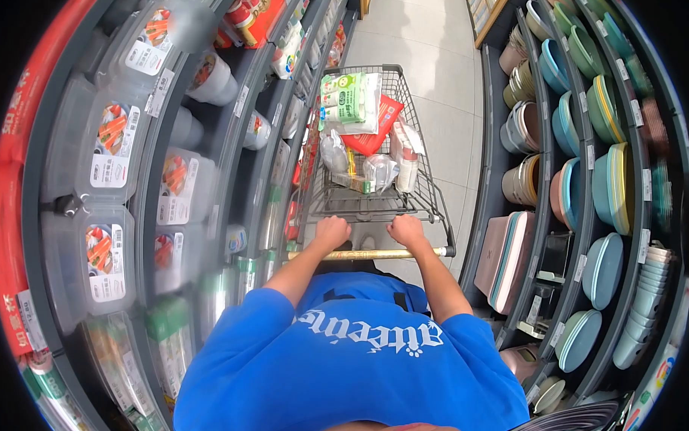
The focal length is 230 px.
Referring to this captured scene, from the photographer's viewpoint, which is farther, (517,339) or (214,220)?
(517,339)

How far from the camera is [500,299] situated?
3.293ft

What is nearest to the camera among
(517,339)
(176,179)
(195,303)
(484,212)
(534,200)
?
(176,179)

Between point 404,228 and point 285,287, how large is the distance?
0.368 metres

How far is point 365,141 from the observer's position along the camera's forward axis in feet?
3.358

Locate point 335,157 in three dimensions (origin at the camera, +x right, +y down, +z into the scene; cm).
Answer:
(-4.2, -26.5, 103.7)

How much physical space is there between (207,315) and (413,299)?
66.9cm

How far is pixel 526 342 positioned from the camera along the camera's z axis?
2.902ft

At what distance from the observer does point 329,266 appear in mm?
1144

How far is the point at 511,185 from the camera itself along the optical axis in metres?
1.241

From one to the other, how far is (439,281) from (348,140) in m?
0.789

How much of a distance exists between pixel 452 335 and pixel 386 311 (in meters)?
0.148

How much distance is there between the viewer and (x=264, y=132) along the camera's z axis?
84.9 centimetres

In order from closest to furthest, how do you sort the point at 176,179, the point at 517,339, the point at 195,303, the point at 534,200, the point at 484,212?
the point at 176,179
the point at 195,303
the point at 517,339
the point at 534,200
the point at 484,212

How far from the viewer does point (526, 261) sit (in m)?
0.883

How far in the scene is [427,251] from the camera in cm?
56.6

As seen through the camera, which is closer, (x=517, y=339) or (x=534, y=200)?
(x=517, y=339)

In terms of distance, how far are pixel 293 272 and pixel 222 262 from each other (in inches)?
14.37

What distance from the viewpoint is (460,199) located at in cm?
158.0

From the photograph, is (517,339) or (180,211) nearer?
(180,211)

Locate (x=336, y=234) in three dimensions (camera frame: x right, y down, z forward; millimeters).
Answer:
(-24, 53, 662)

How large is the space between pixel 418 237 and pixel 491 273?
0.986 m

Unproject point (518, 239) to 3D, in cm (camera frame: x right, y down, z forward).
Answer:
(93.9, 11.9, 99.2)
